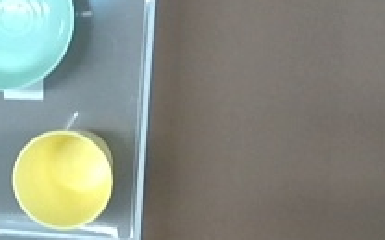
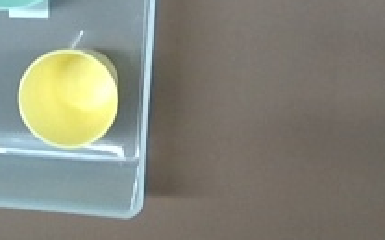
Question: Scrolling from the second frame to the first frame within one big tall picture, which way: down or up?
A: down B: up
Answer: B

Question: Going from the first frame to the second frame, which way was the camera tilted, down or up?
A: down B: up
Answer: A

